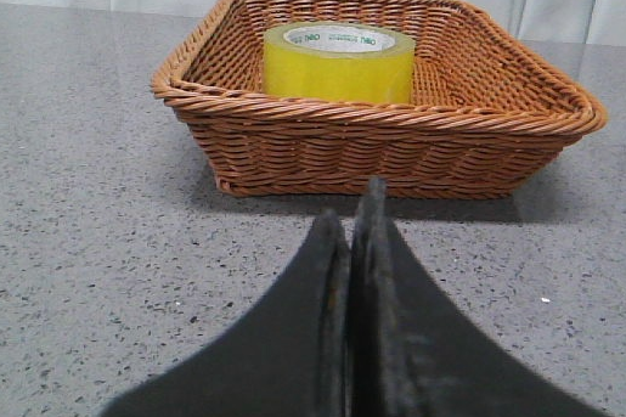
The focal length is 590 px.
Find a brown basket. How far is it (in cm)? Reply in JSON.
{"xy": [492, 114], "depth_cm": 29.6}
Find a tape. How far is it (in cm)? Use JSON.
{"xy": [327, 60], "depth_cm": 38.3}
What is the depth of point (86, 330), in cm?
22.9
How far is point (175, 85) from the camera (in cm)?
29.5
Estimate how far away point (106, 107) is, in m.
0.442
